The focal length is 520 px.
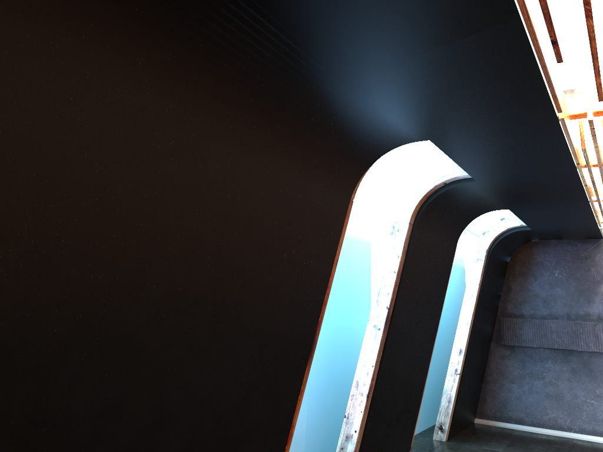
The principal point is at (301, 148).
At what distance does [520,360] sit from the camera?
28.5 ft

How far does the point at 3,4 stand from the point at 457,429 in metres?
8.49

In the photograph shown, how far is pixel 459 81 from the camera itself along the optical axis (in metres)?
2.84

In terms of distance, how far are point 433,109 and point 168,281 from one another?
1.87 metres

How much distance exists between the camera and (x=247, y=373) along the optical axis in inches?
128

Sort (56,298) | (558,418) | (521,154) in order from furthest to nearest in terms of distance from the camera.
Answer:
(558,418), (521,154), (56,298)

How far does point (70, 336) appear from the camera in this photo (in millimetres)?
2199

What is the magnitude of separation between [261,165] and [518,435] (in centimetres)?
752

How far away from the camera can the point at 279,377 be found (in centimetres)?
358

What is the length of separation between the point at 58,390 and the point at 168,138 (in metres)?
1.18

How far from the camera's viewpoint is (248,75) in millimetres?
2652

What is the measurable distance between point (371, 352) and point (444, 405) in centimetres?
344

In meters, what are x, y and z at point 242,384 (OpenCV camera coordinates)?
(-0.37, 1.48, 3.25)

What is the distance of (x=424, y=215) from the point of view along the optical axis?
210 inches

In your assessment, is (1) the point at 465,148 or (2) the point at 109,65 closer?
(2) the point at 109,65

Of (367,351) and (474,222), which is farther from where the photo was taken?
(474,222)

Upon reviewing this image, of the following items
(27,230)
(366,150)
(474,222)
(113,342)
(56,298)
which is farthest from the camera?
(474,222)

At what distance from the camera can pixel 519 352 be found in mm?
8735

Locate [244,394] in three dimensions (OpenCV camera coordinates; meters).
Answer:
(-0.36, 1.56, 3.28)

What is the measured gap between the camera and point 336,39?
8.08 feet

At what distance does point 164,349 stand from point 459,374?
6246 mm

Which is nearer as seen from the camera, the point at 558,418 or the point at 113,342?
the point at 113,342

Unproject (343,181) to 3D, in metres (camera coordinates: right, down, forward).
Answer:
(0.32, 0.25, 3.89)
